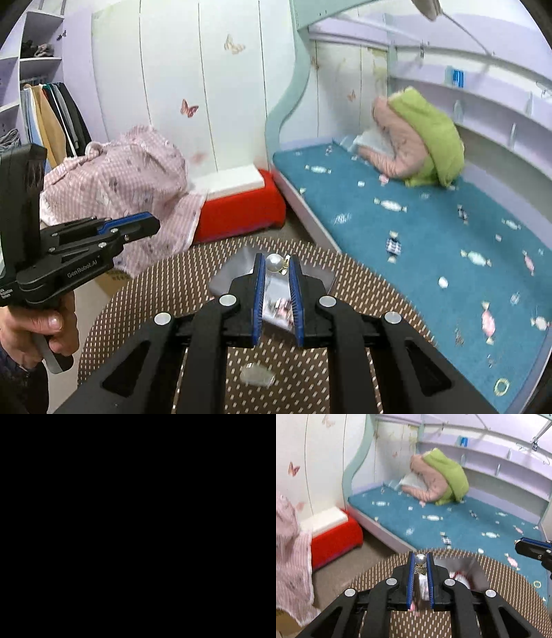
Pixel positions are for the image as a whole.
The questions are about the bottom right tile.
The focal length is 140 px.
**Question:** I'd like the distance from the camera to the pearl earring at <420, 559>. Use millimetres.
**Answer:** 121 millimetres from the camera.

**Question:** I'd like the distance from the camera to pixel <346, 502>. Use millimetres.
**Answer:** 1287 millimetres from the camera.

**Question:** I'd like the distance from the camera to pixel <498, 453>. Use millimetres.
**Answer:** 1133 millimetres from the camera.

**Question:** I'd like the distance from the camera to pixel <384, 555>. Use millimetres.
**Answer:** 1260 millimetres from the camera.

